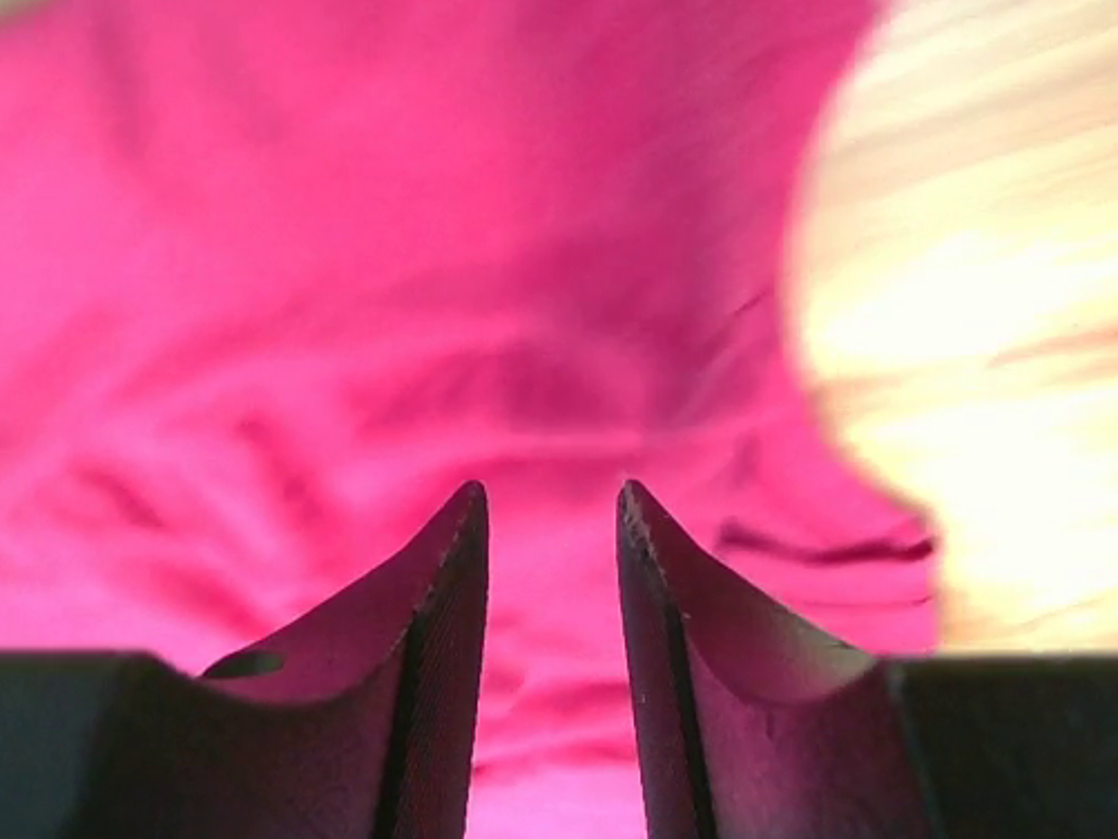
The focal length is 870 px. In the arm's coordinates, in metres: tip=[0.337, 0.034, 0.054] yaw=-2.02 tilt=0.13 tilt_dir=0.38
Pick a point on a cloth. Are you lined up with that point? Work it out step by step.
Cloth: pixel (378, 195)
Where the gripper would land: (570, 363)
Gap right in the picture ≈ -0.033 m
Gap up in the picture ≈ 0.037 m
Picture right, in the arm's axes = (cos(yaw), sin(yaw)) = (cos(-2.02), sin(-2.02)) = (-0.434, -0.901)
Picture up, in the arm's axes = (-sin(yaw), cos(yaw)) = (0.901, -0.434)
Move = gap right × picture right + gap up × picture up = -0.033 × (-0.434, -0.901) + 0.037 × (0.901, -0.434) = (0.048, 0.014) m
Target = tip + move = (0.337, 0.034) + (0.048, 0.014) = (0.385, 0.048) m
Length of the move = √(0.048² + 0.014²) = 0.050 m
Lined up (within 0.02 m)? 0.050 ≥ 0.02, so no
